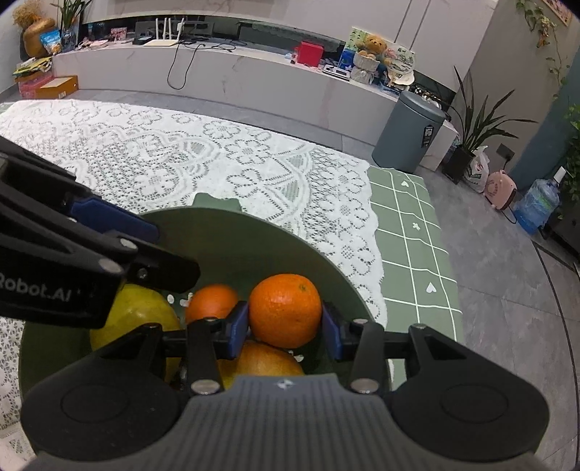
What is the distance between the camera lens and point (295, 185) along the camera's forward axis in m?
0.336

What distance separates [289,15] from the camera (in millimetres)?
1137

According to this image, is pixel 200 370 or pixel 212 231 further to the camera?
pixel 212 231

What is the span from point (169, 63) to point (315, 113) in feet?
2.938

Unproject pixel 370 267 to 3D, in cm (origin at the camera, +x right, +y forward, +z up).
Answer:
(8.9, 27.8, -2.5)

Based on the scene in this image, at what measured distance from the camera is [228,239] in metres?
0.175

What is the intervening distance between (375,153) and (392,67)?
0.550 m

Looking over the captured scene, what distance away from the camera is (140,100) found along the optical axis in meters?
1.276

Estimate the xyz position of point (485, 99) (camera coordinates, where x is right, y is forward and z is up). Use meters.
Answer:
(1.233, 1.152, 0.892)

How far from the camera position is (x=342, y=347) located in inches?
3.85

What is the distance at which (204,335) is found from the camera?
8.7 centimetres

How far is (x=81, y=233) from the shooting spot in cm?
6.3

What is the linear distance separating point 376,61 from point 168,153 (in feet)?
4.545

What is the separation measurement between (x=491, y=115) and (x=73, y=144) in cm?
180.8

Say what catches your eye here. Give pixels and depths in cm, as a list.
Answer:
- orange fruit (259, 358): 13.4 cm
- bowl (290, 246): 17.0 cm
- larger tangerine (285, 309): 13.3 cm

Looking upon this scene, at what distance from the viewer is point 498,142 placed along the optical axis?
4.647 ft

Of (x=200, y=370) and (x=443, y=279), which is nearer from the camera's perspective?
(x=200, y=370)
